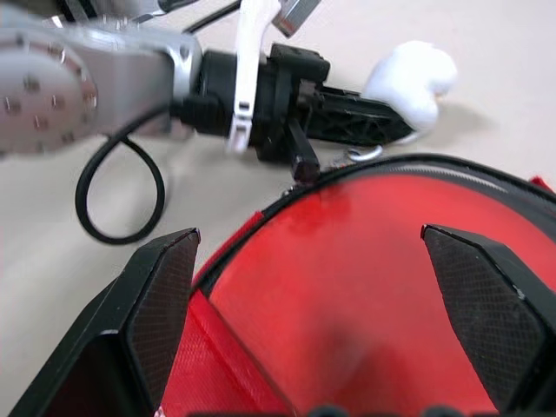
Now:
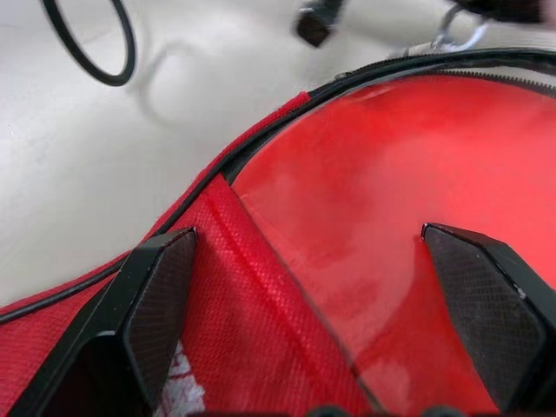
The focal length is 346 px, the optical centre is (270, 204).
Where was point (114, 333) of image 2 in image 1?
on the gripper
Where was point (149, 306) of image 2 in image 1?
on the gripper
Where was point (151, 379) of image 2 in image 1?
on the gripper
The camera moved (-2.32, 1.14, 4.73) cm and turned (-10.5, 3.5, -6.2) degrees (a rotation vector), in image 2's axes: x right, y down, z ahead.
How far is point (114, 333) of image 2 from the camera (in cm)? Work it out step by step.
Same point in image 1: it moves with the camera, so can't triangulate
Estimated depth: about 5.9 cm
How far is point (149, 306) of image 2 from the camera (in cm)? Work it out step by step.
Same point in image 1: it moves with the camera, so can't triangulate
Estimated depth: about 7.0 cm
